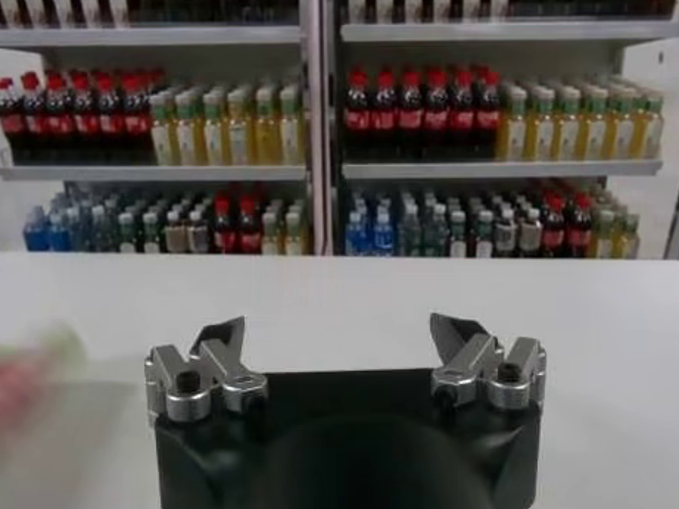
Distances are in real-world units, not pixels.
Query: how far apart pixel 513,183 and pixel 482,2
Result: 57 cm
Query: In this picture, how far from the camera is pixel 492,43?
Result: 151 cm
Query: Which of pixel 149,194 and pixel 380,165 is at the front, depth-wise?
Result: Pixel 380,165
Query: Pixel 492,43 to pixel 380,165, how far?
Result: 58 cm
